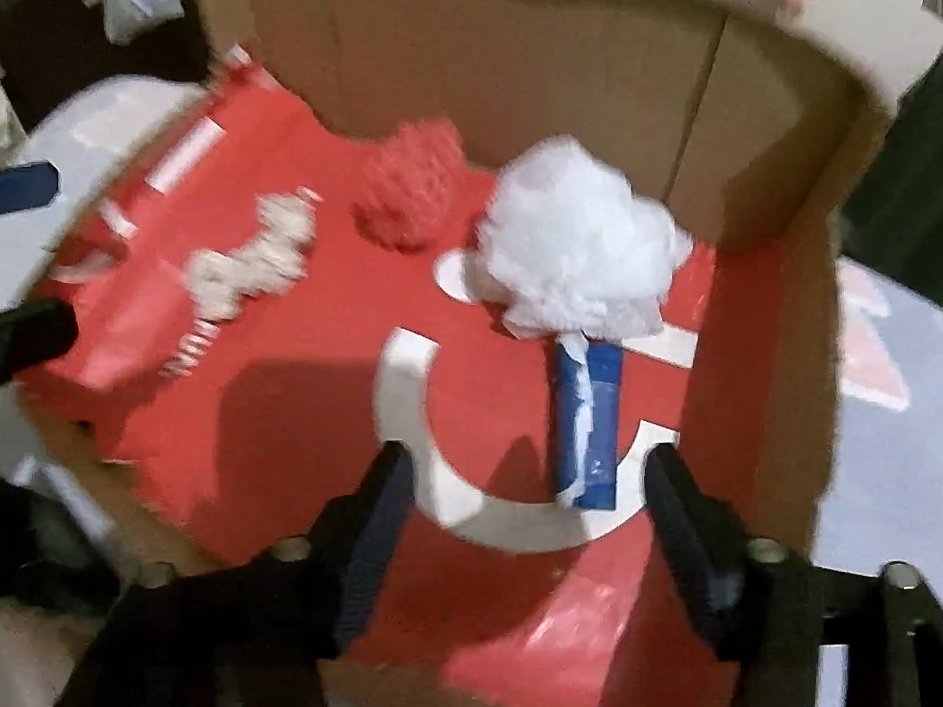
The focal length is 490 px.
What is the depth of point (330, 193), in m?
0.28
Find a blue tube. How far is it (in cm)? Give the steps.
Pixel: (589, 389)
Edge pixels: (556, 421), (617, 423)
Size in pixels = sqrt((617 - 556)**2 + (423 - 421)**2) = 61 px
Real size ~ 2.5 cm
Distance from the camera = focal length * real size / size in pixels = 490 * 2.5 / 61 = 20.1 cm
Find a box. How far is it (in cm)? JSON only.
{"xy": [725, 117], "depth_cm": 20.3}
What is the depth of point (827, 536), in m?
0.19
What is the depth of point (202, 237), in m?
0.24
